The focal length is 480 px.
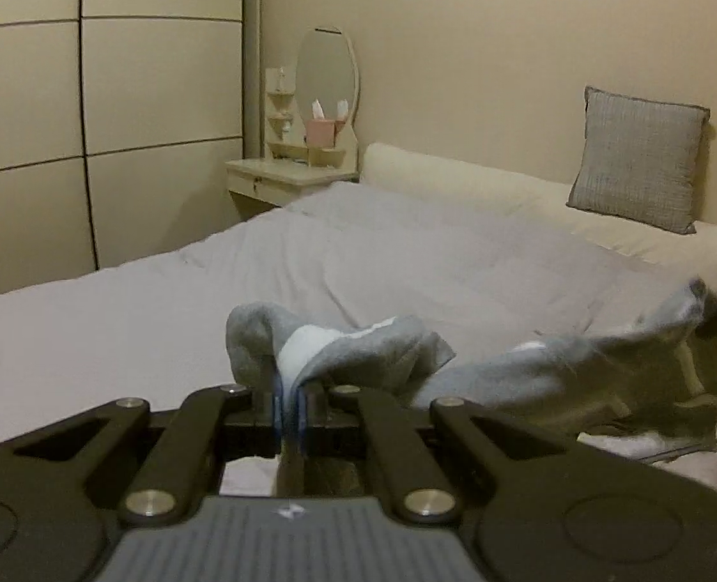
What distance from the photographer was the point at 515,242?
1.233 meters

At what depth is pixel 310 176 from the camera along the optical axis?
2059 mm

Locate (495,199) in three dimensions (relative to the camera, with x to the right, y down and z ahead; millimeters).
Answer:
(472, -306, 1566)

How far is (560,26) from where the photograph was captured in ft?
4.452

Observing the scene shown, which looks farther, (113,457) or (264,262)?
(264,262)

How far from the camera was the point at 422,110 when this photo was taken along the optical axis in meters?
1.847

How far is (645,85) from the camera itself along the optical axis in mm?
1220

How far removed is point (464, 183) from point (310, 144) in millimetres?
892

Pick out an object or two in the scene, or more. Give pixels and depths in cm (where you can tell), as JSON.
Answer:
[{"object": "oval mirror", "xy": [326, 74]}, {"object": "grey cushion", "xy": [636, 160], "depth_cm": 122.9}, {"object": "wardrobe doors", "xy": [71, 99], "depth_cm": 164.9}]

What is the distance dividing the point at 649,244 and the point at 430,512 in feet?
4.548

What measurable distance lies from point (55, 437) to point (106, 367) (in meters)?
0.785

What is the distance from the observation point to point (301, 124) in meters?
2.244

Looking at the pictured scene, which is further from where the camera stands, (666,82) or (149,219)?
(149,219)

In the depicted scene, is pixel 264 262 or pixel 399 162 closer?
pixel 264 262

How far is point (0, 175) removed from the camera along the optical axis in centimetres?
153.0

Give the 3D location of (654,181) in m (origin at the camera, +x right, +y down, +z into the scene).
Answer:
(0.895, -0.308, 1.201)

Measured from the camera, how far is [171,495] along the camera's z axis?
6.2 cm

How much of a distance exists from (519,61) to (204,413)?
1.767 metres
